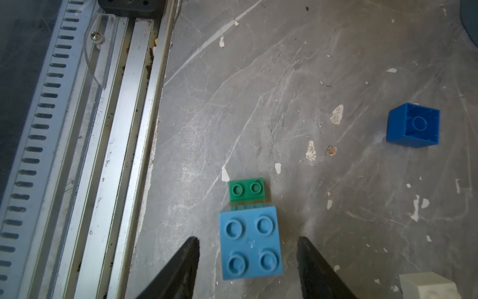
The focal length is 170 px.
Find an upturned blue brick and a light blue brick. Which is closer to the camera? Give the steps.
Upturned blue brick: pixel (413, 125), depth ≈ 15.9 cm
Light blue brick: pixel (250, 244), depth ≈ 8.8 cm
Compare the depths: 8.8 < 15.9
Closer: light blue brick
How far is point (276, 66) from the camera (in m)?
0.191
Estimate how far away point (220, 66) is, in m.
0.191
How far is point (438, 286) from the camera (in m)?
0.146
